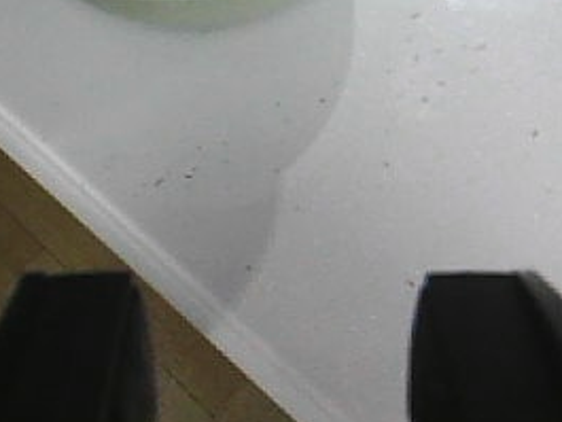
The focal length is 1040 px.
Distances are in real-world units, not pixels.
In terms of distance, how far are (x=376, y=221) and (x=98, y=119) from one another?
0.092m

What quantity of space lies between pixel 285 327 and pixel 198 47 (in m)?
0.093

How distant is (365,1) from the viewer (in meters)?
0.337

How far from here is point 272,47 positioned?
332 mm

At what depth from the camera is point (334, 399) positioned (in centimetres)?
30.2

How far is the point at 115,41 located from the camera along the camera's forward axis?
33.3cm

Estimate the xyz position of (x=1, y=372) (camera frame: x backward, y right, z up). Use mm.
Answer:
(-91, -24, -14)

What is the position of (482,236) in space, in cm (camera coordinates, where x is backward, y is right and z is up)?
(-31.4, 6.0, -0.7)

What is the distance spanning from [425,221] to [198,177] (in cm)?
7.0

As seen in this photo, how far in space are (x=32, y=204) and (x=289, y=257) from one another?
0.912 metres

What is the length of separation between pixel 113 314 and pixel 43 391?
1.2 cm

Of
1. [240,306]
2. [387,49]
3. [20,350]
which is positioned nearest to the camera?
[20,350]

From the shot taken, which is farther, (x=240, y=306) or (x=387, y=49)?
(x=387, y=49)

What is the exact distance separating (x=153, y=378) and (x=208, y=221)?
206 mm

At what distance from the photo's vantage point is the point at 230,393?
1.089 m

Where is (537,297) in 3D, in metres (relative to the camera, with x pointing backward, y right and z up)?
(-0.104, 0.025, -0.008)

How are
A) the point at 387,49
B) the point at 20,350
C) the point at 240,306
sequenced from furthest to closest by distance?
the point at 387,49 > the point at 240,306 > the point at 20,350

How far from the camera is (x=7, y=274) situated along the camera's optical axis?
1.159m

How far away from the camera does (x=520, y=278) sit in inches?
4.22

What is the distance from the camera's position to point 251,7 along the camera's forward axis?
28.8 centimetres

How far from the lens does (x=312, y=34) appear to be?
333 millimetres

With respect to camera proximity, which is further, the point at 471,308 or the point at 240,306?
the point at 240,306

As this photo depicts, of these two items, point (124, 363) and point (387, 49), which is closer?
point (124, 363)
